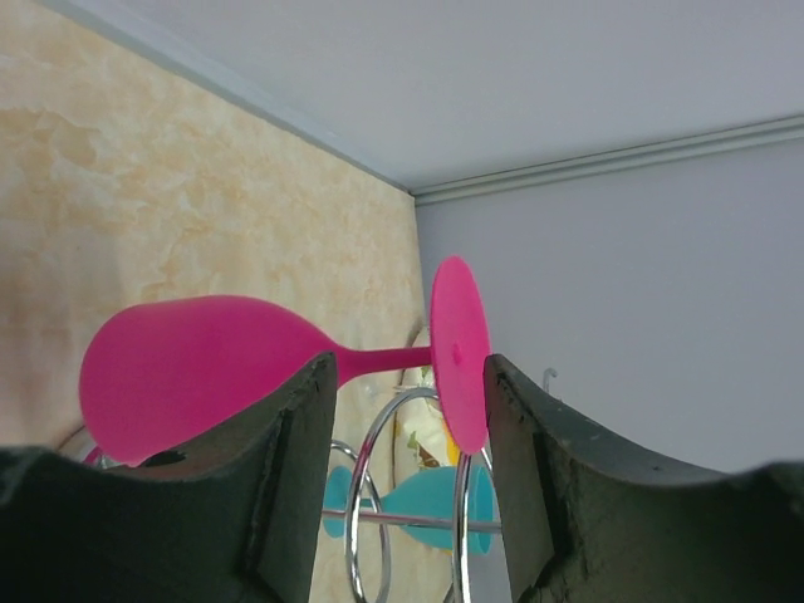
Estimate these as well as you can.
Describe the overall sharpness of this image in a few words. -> Slightly soft and low-detail
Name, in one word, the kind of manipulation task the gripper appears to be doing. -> Grasping
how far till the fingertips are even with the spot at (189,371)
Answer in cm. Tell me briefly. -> About 2.2 cm along the axis.
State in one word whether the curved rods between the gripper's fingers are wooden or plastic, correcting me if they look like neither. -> Metal
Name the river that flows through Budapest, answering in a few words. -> The Danube
